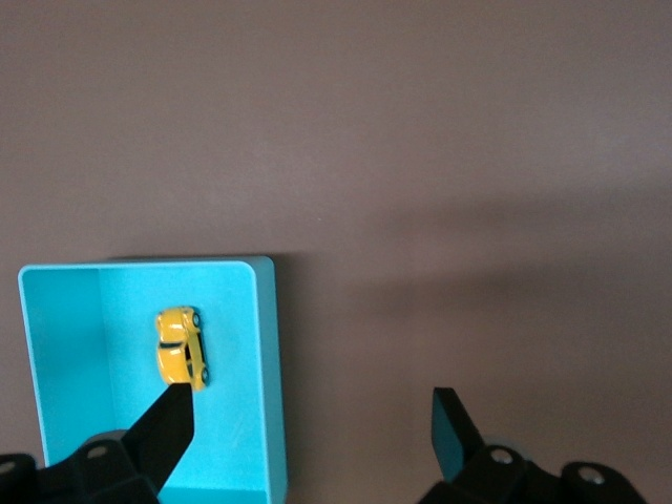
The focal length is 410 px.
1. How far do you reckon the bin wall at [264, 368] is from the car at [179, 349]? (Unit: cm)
~12.5 centimetres
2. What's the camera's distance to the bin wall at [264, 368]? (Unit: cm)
Maybe 40.1 centimetres.
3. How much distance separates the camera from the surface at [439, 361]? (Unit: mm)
It's roughly 470 millimetres from the lens.
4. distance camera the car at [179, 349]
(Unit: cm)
Depth: 46.3 centimetres.
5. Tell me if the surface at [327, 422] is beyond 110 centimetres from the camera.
No
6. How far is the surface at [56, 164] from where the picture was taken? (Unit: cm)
Its depth is about 48.1 centimetres.
